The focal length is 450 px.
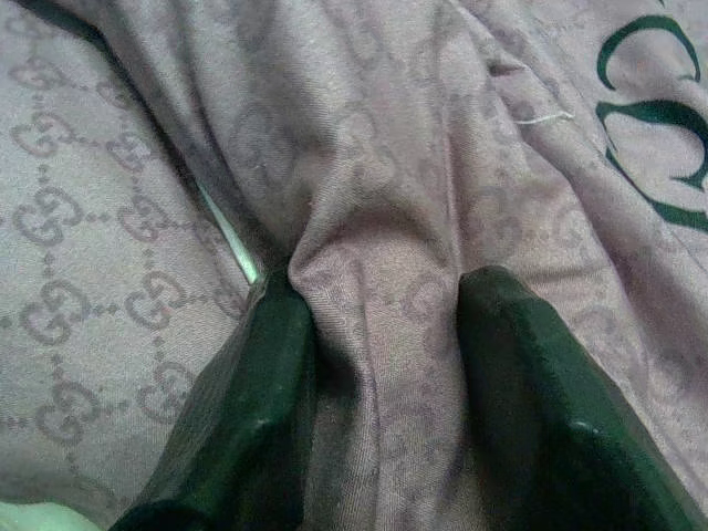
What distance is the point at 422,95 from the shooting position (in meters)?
0.092

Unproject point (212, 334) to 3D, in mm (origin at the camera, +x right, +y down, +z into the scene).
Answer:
(-27, 14, 88)

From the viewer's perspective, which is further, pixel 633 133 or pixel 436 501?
pixel 633 133

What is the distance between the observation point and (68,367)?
0.076m

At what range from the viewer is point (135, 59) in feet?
0.303

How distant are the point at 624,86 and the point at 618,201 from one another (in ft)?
0.182

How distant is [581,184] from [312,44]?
0.071 meters

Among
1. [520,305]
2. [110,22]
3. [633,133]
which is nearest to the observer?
[520,305]

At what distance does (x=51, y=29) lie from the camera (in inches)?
4.00

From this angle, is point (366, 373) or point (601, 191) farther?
point (601, 191)

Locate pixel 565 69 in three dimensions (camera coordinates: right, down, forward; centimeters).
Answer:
(6.2, -5.6, 13.1)

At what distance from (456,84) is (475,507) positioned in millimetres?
85

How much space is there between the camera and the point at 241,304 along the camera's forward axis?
0.310 ft

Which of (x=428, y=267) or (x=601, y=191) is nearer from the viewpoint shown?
(x=428, y=267)

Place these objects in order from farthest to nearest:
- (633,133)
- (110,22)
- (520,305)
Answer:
(633,133) → (110,22) → (520,305)

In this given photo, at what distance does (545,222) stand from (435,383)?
0.161 feet

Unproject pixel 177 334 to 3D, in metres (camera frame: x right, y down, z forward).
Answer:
(-0.033, 0.014, 0.085)

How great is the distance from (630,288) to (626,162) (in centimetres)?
4.4

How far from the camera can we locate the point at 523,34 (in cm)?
12.8

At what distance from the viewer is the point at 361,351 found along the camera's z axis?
0.074 meters

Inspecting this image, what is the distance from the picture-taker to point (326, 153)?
0.073 m

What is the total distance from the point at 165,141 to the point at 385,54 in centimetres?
5.3

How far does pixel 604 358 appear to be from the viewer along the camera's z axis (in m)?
0.099
